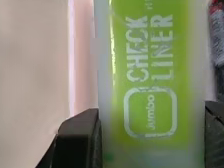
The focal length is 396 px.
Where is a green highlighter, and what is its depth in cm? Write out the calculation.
Pixel: (148, 47)
Edges: (98, 75), (203, 75)
Apparent size = 203 - 98 = 105 px
Actual size ≈ 2.3 cm
Distance from the camera = focal length * actual size / apparent size = 396 * 2.3 / 105 = 8.7 cm
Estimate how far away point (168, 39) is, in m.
0.086
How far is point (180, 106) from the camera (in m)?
0.087
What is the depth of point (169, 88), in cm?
8.7
